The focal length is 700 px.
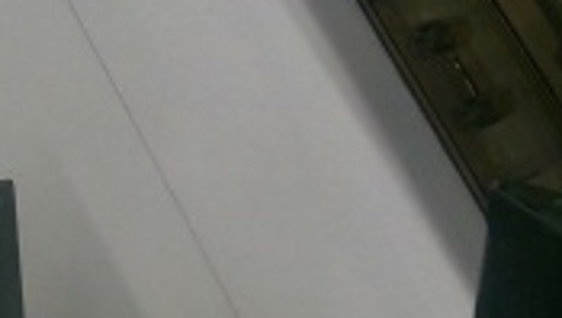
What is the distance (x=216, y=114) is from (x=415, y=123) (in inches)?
2.86

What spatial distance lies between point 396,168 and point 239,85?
0.177 feet

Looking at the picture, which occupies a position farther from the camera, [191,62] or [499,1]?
[499,1]

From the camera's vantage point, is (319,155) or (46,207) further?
(319,155)

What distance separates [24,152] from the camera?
14.1 centimetres

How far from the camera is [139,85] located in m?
0.17

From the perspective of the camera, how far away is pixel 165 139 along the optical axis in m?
0.16

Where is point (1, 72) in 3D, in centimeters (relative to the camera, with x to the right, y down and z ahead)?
(-6.1, -1.9, 14.6)

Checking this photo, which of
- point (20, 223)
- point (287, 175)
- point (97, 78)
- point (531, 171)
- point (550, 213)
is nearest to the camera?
point (550, 213)

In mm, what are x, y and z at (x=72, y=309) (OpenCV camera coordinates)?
(-41, 30, 133)

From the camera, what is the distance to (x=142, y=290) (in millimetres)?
144

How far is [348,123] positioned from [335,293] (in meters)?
0.05

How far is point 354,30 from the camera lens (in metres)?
0.22

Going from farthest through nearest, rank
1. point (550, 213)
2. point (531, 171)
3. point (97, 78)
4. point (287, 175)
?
point (531, 171) → point (287, 175) → point (97, 78) → point (550, 213)

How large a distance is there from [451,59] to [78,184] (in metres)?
0.12

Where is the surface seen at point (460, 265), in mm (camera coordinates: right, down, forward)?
(50, 30, 206)

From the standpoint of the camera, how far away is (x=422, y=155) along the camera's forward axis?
0.22 metres

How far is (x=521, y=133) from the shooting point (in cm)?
20.6

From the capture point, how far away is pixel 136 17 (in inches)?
6.88

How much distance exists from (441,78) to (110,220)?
11.6cm

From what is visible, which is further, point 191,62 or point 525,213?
point 191,62

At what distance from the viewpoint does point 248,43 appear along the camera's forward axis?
0.637 ft

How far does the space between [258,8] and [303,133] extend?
4.0cm
